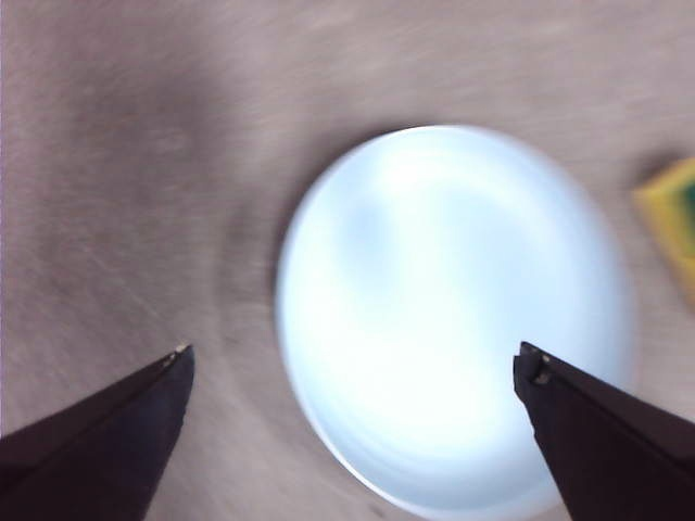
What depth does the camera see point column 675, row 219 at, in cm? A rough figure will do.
34 centimeters
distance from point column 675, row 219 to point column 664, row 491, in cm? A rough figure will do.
31 centimeters
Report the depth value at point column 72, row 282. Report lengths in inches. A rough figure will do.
9 inches
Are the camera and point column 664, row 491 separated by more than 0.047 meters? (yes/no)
yes
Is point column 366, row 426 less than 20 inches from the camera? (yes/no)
yes
